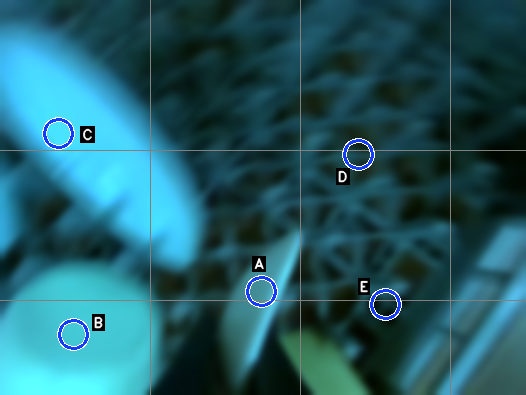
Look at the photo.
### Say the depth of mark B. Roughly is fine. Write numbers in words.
Twenty-one centimetres

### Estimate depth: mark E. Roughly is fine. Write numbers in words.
Thirty-three centimetres

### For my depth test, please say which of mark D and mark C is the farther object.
Mark D

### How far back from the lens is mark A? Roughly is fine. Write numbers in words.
Eight centimetres

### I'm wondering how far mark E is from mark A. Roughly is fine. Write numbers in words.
Twenty-eight centimetres

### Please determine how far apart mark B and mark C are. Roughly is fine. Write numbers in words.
Sixteen centimetres

